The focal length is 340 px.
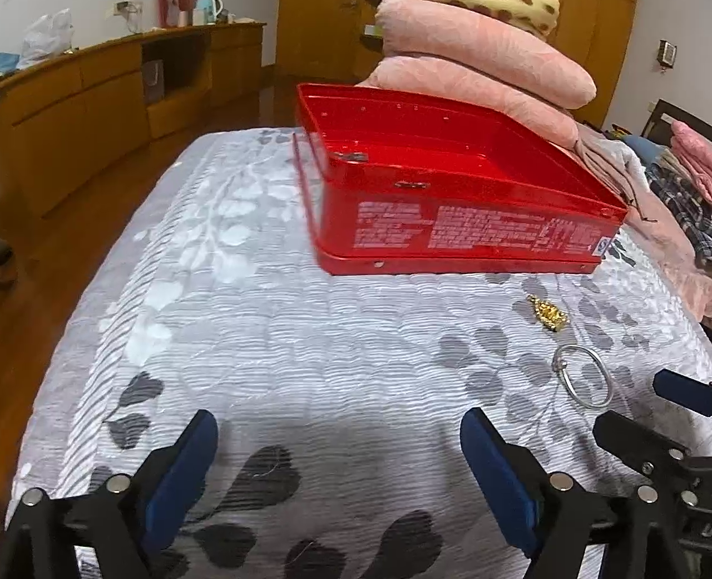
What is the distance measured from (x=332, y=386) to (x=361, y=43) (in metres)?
3.821

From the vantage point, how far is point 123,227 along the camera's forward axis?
3.245 feet

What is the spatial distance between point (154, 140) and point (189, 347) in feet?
6.175

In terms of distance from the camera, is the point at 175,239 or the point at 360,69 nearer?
the point at 175,239

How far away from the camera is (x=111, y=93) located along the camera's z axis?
1041mm

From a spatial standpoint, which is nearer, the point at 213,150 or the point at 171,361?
the point at 171,361

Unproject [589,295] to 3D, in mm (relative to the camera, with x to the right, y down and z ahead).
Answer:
(186, 1, 227)

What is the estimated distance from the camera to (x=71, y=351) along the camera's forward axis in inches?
5.05

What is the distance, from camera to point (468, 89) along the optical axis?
78.4 cm

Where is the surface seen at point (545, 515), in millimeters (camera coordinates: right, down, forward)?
(48, 53, 60)

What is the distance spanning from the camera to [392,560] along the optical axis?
0.302 feet

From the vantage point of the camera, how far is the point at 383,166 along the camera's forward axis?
0.152 m

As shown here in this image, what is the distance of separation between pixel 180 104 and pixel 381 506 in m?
2.022

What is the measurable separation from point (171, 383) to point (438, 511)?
123 millimetres

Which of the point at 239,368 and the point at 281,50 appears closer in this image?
the point at 239,368

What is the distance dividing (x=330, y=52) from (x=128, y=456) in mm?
3966

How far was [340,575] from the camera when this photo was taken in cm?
8.6

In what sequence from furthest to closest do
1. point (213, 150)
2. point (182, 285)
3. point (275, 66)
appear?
point (275, 66) > point (213, 150) > point (182, 285)

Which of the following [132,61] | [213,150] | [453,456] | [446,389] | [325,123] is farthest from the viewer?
[132,61]

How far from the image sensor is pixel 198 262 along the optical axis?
187 millimetres

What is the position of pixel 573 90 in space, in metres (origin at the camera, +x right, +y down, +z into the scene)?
(0.617, -0.575, 0.698)

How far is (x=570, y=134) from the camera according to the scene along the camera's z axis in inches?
31.44

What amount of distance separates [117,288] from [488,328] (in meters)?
0.214
